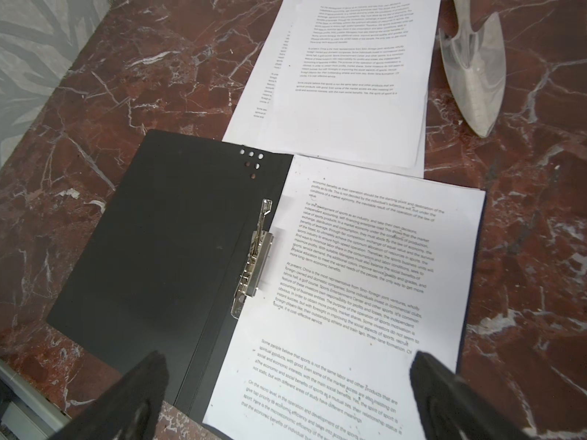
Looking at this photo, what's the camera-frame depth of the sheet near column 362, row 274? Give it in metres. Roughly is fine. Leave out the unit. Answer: 0.27
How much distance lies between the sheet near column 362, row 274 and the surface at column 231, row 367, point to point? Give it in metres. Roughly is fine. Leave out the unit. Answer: 0.17
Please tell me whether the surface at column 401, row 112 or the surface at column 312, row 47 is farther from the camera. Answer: surface at column 312, row 47
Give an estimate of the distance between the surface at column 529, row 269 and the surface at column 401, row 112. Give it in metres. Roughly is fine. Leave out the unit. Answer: 0.21
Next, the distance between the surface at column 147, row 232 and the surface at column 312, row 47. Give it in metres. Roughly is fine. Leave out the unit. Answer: 0.36
